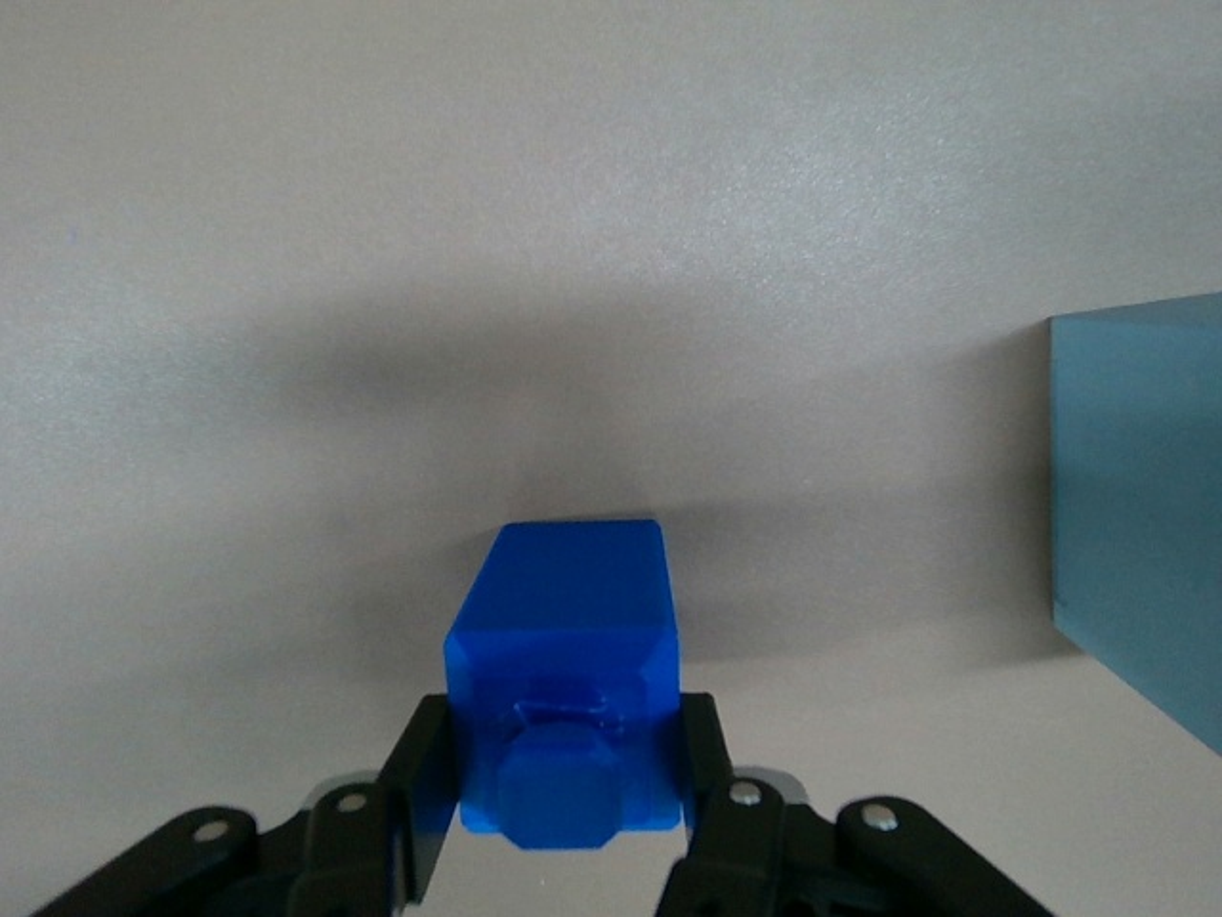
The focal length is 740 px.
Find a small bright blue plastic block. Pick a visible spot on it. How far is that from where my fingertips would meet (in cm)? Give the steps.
Where the fingertips would meet: pixel (573, 712), depth ≈ 15.5 cm
Small bright blue plastic block: pixel (564, 658), depth ≈ 13.5 cm
Forward = object depth - fingertip depth = 13.5 - 15.5 = -2.0 cm
Right of the fingertips ≈ 0.0 cm
Down from the fingertips ≈ -1.7 cm
Total distance = √(forward² + right² + down²) = √((-2.0)² + 0.0² + (-1.7)²) = 2.6 cm
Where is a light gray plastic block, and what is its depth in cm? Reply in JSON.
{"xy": [1142, 507], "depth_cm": 16.0}
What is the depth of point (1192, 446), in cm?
14.3
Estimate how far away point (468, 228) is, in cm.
18.9
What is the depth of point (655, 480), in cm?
20.2
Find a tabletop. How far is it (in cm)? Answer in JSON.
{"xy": [611, 232], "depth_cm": 18.9}
